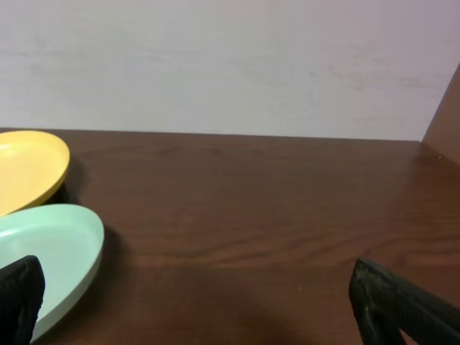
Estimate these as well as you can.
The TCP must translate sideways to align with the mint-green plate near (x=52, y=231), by 5.8 inches to the left.
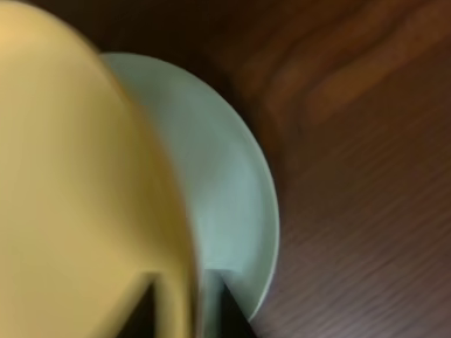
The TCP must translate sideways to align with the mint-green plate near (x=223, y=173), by 0.9 inches to the right.
